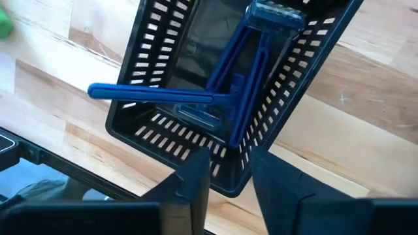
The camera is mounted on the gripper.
How far forward must the end effector still travel before its fingertips draw level with the black slotted tray at (204, 141)? Measure in centimetres. Roughly is fine. Leave out the unit.
7
In order to align with the black slotted tray at (204, 141), should the arm translate left or right?
left
